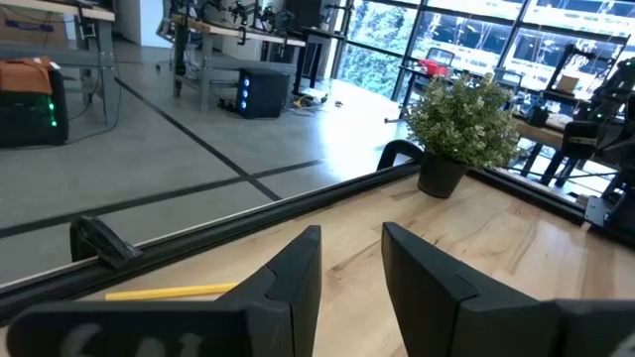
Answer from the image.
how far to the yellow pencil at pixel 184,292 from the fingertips My estimate: 23.0 centimeters.
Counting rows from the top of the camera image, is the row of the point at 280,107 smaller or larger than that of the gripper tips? The row number is smaller for the point at 280,107.
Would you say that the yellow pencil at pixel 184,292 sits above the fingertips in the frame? No.
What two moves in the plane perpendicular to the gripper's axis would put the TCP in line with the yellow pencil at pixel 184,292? It's 13.1 centimeters to the left and 13.2 centimeters down.
